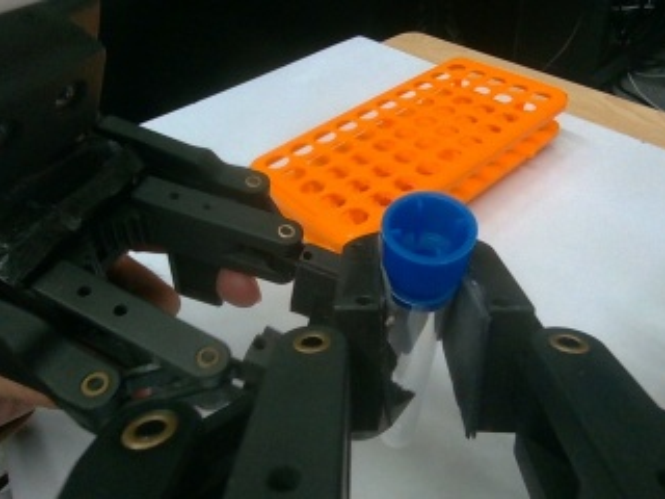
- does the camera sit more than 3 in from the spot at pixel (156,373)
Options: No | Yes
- Yes
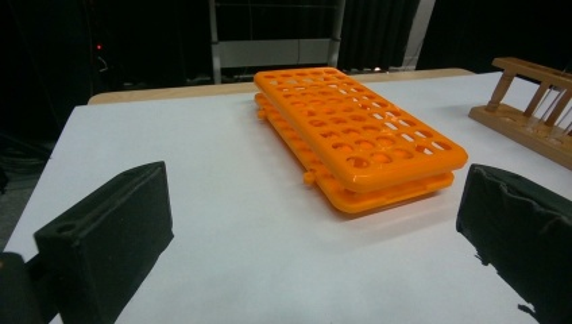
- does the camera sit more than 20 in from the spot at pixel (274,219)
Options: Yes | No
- No
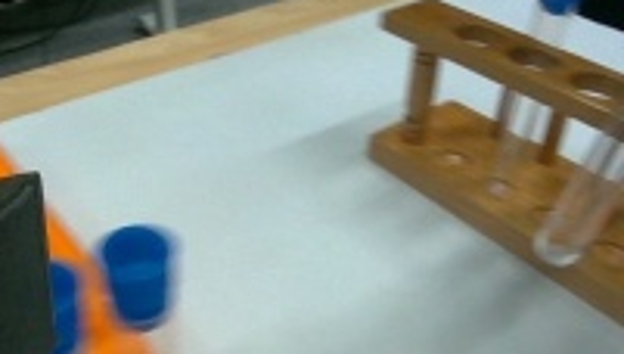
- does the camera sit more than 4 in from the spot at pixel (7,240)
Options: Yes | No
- No
